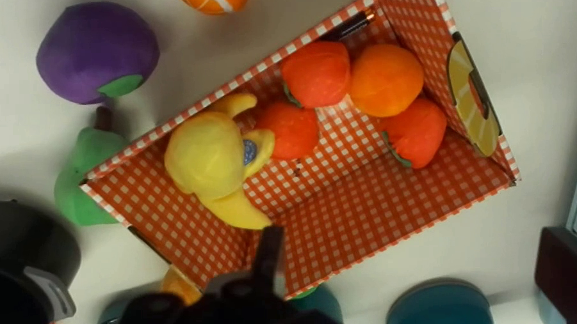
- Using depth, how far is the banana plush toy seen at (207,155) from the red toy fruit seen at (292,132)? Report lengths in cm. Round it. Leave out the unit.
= 8
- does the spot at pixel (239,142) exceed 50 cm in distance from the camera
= No.
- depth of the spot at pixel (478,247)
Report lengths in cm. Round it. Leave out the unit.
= 50
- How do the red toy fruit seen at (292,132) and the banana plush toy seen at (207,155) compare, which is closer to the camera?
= banana plush toy
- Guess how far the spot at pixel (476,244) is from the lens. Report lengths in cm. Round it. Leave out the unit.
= 50
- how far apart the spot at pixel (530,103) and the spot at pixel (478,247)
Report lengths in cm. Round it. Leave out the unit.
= 17
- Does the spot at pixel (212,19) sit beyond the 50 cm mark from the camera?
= No.
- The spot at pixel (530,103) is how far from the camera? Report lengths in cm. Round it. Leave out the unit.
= 42
